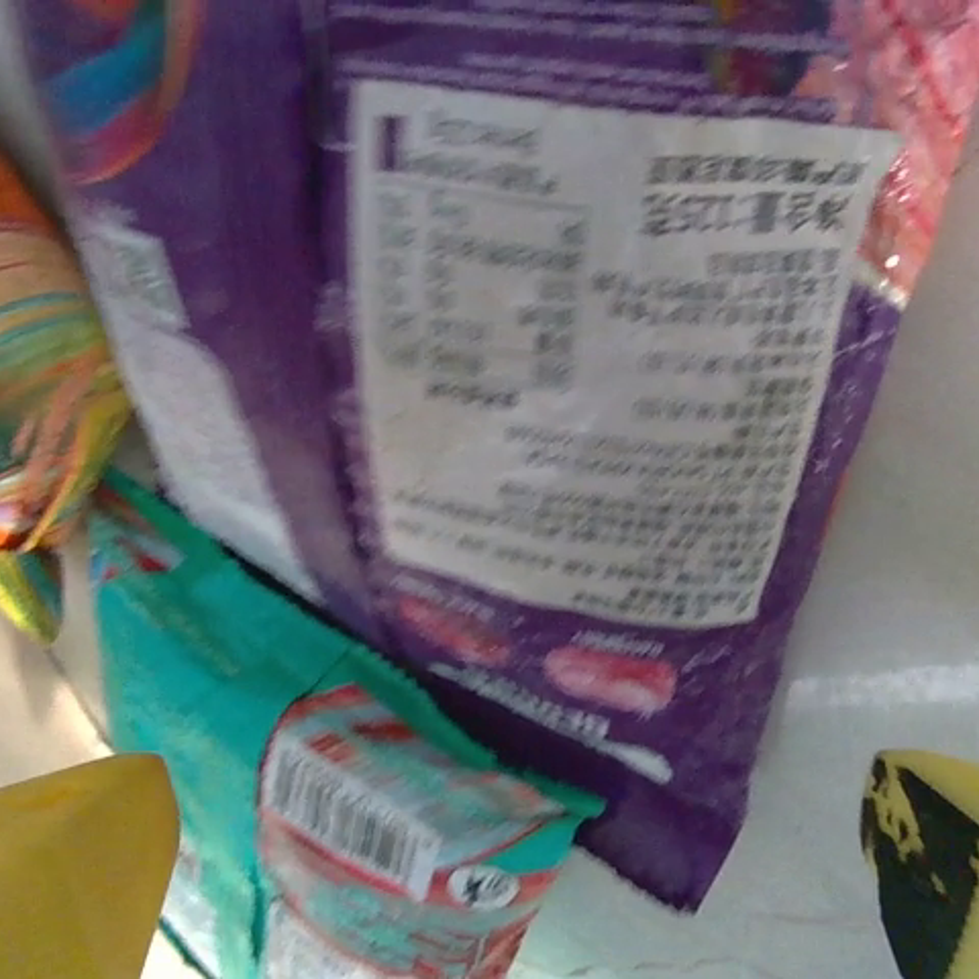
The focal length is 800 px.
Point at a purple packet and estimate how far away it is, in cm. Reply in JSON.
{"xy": [606, 317], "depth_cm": 7.7}
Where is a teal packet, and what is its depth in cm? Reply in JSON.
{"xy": [362, 845], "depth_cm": 14.2}
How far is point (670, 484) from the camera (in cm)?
8.8
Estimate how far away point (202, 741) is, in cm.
15.8
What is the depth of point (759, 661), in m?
0.108
